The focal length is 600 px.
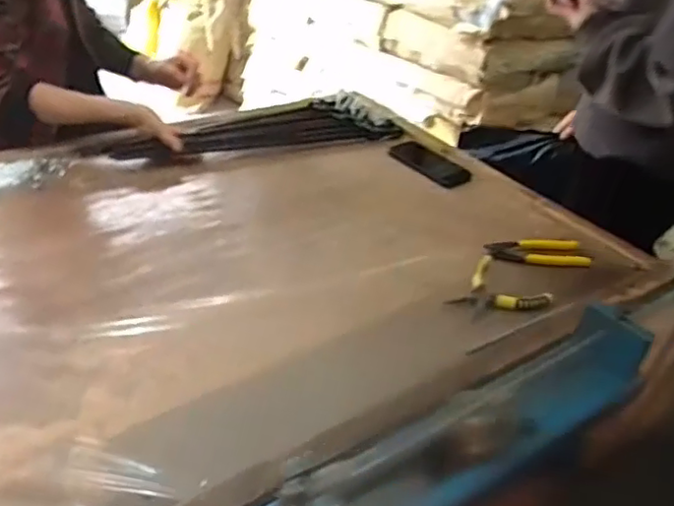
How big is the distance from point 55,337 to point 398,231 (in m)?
0.574

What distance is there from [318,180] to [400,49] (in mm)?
1011

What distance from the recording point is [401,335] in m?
0.795

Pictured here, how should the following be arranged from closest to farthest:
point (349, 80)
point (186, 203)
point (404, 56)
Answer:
1. point (186, 203)
2. point (404, 56)
3. point (349, 80)

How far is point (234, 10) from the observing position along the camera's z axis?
2.554m

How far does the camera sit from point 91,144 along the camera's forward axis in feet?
3.519

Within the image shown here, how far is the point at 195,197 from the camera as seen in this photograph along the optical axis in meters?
1.010

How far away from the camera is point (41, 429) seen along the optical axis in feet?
2.010

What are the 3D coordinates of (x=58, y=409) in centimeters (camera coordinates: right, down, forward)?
(-29.8, 16.7, 63.4)

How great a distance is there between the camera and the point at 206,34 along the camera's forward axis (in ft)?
8.505

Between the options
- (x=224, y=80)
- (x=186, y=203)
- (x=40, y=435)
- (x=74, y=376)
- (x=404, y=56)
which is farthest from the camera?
(x=224, y=80)

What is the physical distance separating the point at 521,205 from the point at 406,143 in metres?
0.271

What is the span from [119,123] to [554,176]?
90.2 cm

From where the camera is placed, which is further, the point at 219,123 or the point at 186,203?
the point at 219,123

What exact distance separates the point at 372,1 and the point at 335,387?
169.2 centimetres

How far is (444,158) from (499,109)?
0.795 metres

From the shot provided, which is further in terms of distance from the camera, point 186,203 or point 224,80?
point 224,80

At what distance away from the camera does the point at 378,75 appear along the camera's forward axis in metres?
2.106

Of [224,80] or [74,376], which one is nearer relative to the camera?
[74,376]

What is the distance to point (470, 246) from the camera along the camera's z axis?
3.352 ft

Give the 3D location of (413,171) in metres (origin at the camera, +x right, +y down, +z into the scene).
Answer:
(0.151, -0.160, 1.198)

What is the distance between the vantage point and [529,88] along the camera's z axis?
1892 mm

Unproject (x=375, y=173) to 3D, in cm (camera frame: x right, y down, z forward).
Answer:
(7.5, -15.5, 118.9)
